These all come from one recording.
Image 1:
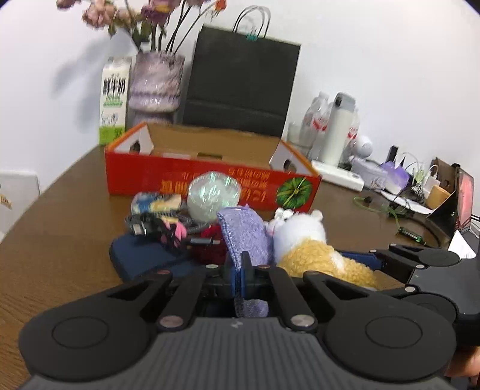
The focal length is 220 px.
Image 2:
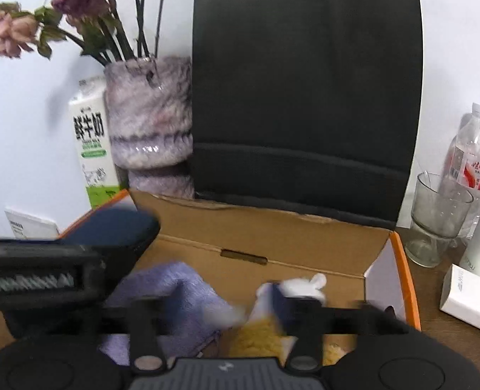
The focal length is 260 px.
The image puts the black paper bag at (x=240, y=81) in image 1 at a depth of 49 centimetres.
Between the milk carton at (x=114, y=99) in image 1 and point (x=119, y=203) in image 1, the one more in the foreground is point (x=119, y=203) in image 1.
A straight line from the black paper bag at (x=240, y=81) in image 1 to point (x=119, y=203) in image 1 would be 39 centimetres long.
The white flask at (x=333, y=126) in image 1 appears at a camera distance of 55 centimetres.
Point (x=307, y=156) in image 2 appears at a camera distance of 28 centimetres.
